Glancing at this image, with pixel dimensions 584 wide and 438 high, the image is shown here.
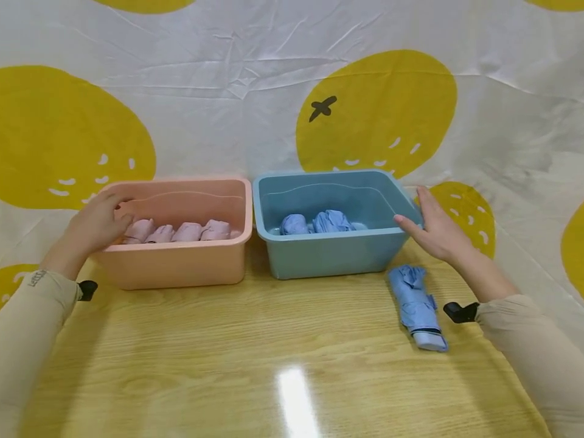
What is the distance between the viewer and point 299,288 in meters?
0.617

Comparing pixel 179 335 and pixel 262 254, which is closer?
pixel 179 335

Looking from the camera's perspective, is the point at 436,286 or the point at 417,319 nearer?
the point at 417,319

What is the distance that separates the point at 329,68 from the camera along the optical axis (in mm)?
498

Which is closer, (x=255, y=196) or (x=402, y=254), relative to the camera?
(x=255, y=196)

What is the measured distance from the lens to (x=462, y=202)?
28.62 inches

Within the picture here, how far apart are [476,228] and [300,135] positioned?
0.488 m

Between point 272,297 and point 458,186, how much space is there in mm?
541

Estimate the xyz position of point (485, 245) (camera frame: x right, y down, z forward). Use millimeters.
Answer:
(446, 69, 682)

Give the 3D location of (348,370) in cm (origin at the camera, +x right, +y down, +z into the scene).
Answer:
(9.4, 28.5, 48.4)

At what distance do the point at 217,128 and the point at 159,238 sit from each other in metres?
0.312

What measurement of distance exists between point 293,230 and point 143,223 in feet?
1.196

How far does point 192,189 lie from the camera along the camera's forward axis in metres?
0.670

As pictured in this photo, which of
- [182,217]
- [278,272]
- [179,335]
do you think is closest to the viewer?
[179,335]

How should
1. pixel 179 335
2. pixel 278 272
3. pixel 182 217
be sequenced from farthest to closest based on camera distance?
pixel 182 217 → pixel 278 272 → pixel 179 335

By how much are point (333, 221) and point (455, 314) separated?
0.312 meters

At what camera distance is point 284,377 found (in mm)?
468

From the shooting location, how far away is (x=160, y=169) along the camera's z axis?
1.964 feet

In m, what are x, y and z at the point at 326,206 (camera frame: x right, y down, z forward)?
(0.086, -0.037, 0.729)

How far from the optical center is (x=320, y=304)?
1.921ft

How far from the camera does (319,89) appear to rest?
52.5cm

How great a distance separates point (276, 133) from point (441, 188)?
0.473 meters

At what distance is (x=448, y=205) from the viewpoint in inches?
30.33
